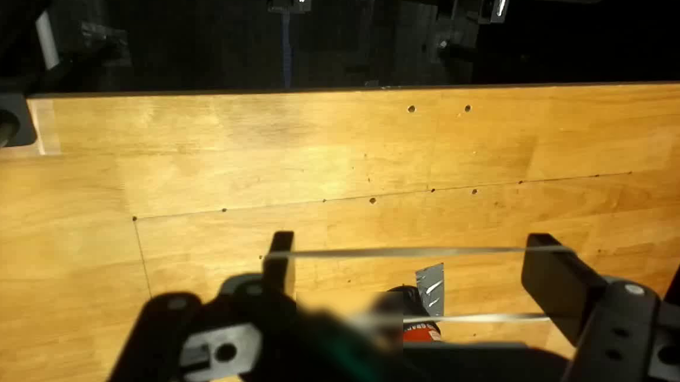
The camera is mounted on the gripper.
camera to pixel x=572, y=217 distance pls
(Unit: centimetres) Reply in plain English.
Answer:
Pixel x=572, y=217 lies at roughly 71.2 centimetres from the camera.
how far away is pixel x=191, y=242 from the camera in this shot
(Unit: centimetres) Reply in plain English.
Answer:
In this image, the depth of pixel x=191, y=242 is roughly 54.3 centimetres.
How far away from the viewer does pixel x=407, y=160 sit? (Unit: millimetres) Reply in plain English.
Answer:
The estimated depth of pixel x=407, y=160 from the camera is 582 millimetres.
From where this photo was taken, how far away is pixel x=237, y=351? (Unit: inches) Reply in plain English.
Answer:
Pixel x=237, y=351 appears at a camera distance of 4.5 inches.
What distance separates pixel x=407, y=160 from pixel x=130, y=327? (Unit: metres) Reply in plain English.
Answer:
Between pixel x=407, y=160 and pixel x=130, y=327, the distance is 0.432 metres.
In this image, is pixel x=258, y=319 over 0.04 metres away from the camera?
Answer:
yes
